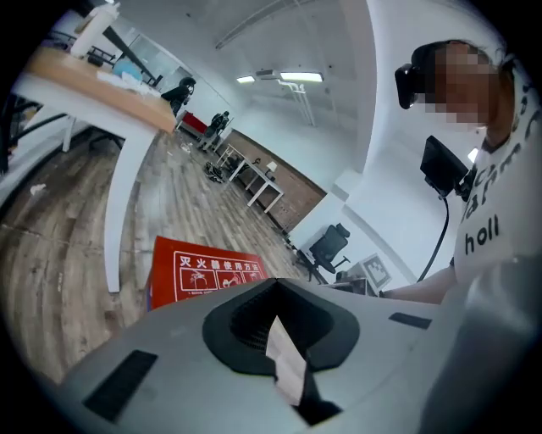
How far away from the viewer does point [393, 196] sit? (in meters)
~2.01 metres.

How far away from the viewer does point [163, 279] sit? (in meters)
~0.18 metres.

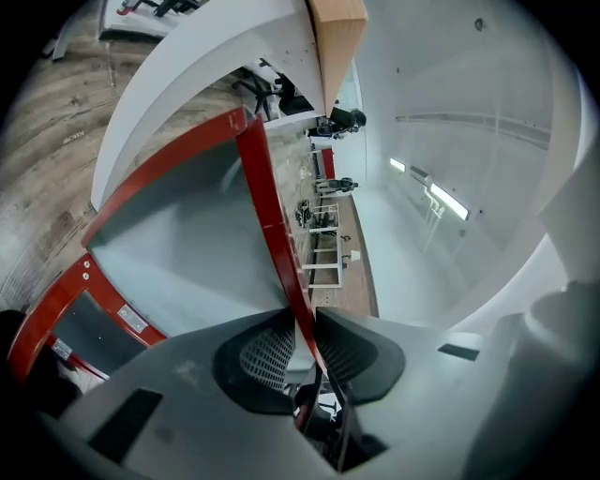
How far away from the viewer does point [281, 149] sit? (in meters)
~1.96 metres.

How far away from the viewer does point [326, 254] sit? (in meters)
~3.71 metres.

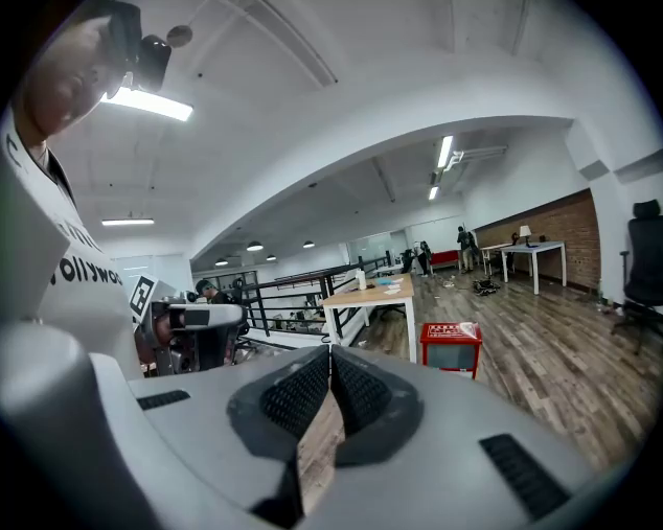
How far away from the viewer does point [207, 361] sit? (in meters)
~0.18 metres.

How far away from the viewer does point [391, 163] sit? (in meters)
~3.66 metres.

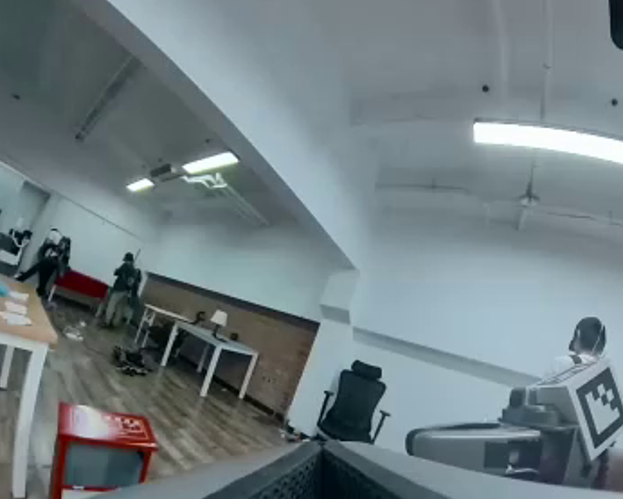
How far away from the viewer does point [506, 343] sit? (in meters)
~2.24 metres.

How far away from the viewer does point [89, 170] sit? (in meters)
~5.38 metres.

